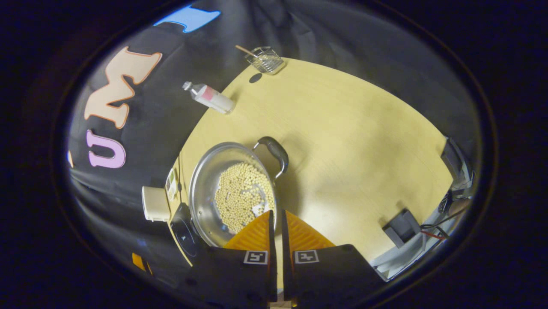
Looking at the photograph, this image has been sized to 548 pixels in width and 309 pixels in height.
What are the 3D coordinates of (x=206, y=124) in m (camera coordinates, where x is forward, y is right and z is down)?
(0.484, -0.269, -0.152)

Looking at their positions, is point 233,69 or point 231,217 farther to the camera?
point 233,69

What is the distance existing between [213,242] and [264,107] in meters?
0.405

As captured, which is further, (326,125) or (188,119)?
(188,119)

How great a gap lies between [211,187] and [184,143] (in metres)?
0.379

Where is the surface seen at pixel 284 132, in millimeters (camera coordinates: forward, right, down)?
(287, 22, -62)

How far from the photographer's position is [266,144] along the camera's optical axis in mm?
207

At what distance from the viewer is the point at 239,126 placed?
37.0 cm

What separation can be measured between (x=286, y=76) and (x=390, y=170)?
37.1 cm

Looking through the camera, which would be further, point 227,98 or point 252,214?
point 227,98

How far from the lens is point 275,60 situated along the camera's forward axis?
12.67 inches

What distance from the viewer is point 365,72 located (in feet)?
1.615

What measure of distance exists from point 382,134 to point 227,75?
58.9 cm

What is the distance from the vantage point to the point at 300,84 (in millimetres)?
300

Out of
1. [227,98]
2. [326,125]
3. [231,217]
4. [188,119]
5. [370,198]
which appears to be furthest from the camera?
[188,119]

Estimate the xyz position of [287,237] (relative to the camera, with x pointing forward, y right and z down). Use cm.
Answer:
(9.1, 1.0, 7.0)

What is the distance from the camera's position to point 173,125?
453 millimetres

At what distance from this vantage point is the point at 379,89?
0.611 ft

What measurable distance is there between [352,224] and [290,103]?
0.311 m

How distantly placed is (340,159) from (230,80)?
1.834ft

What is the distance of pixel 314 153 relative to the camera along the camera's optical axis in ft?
0.794

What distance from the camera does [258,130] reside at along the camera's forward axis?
0.327 metres

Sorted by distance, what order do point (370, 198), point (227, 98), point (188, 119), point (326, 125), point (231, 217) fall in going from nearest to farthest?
point (370, 198), point (326, 125), point (231, 217), point (227, 98), point (188, 119)
